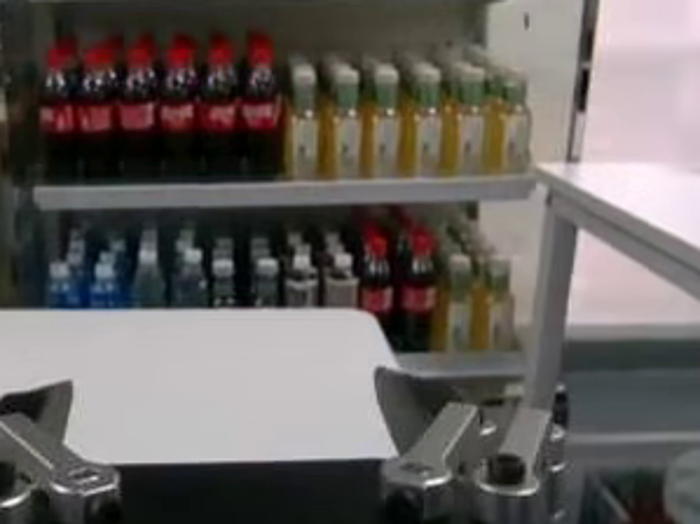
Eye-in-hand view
How far off is pixel (389, 160) from whoever took this picture?
A) 2.0m
B) 1.4m
B)
how far away is pixel (654, 106) from the camera in this shot
A) 0.5m
B) 3.9m
C) 2.0m
D) 1.0m
C)
Distance of pixel (579, 490) from the lens?
A) 2.8m
B) 1.5m
B)
Distance from camera to pixel (366, 190): does it exceed 0.61m?
A) Yes
B) No
A)
